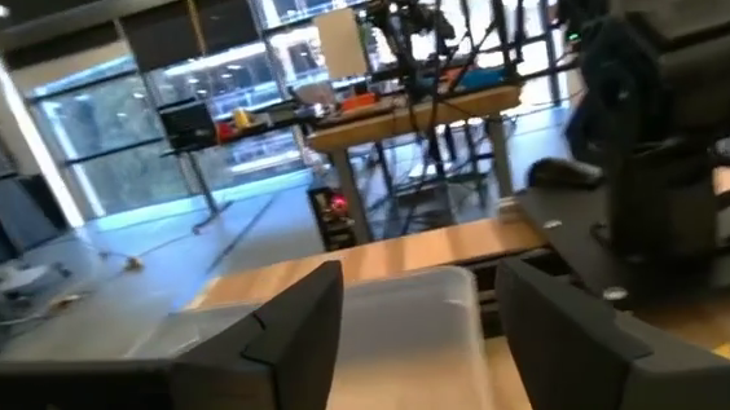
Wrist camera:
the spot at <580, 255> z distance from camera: 26.9 cm
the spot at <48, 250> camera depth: 432.5 cm
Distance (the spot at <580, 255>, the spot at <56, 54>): 569.2 cm
